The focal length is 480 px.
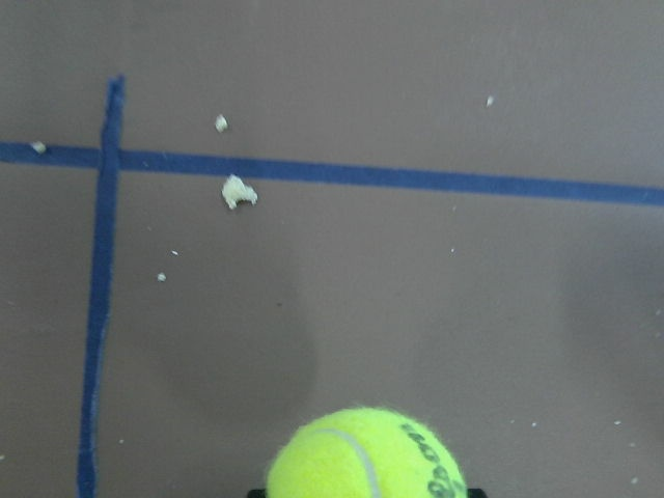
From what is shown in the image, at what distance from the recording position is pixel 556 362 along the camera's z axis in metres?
0.25

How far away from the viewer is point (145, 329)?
0.754 feet

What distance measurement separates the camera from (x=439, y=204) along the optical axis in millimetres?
244

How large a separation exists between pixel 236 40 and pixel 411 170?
10.8cm

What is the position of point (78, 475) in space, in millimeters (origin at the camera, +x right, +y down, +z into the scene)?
(-119, 105, 224)

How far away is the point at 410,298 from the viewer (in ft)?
0.79

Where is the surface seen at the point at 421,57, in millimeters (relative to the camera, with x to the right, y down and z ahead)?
(46, -99, 246)

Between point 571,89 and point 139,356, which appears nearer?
point 139,356

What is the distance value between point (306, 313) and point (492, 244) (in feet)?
0.33

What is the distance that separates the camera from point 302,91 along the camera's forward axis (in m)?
0.24

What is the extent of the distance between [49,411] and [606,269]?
0.932ft

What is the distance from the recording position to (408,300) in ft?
0.79

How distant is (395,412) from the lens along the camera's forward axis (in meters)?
0.24

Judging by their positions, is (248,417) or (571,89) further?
(571,89)

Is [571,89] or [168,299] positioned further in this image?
[571,89]

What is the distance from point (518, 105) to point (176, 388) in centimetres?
22.2

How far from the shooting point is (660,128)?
25.6cm

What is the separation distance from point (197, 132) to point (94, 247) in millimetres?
74

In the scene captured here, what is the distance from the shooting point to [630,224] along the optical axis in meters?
0.25

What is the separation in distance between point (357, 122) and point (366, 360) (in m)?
0.12

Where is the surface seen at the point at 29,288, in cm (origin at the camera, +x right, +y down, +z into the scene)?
(-14.2, 1.8, 22.6)
